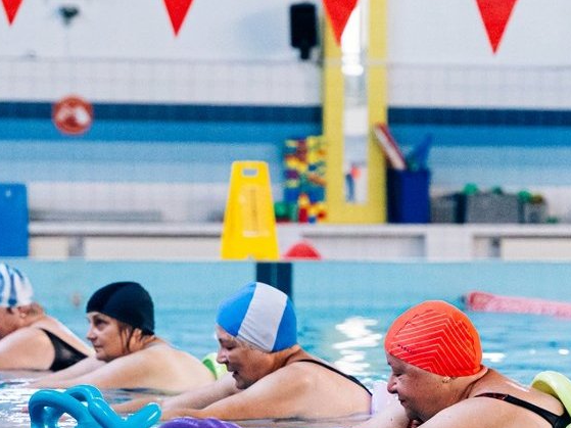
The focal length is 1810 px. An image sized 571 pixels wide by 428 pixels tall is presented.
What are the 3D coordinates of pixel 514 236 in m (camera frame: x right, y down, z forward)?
(2.05, 0.20, 16.22)

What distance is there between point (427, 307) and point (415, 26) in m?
12.7

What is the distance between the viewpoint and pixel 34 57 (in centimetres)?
1631

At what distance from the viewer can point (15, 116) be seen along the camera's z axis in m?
16.3

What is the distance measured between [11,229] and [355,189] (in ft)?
10.8

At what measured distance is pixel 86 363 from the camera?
656 centimetres

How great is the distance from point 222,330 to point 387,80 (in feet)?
38.7

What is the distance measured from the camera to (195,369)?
6.36m

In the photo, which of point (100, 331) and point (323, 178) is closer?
point (100, 331)

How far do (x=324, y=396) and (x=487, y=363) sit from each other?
3.33 meters

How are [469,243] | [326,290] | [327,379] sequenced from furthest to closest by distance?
[469,243]
[326,290]
[327,379]

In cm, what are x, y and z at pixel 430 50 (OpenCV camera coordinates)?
(137, -154, 1707)

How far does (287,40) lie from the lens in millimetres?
16837

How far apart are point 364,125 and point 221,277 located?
168 inches

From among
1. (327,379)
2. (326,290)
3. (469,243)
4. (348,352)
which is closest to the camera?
(327,379)

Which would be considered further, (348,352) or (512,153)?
(512,153)

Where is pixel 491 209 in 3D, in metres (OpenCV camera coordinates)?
(1.87, -0.04, 16.38)

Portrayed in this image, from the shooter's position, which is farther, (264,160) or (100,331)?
(264,160)

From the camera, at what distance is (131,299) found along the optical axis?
6265 mm

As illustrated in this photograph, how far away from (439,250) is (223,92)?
2515 mm

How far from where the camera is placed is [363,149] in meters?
16.9

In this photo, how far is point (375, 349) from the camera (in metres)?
9.25

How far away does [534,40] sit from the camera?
56.3 feet
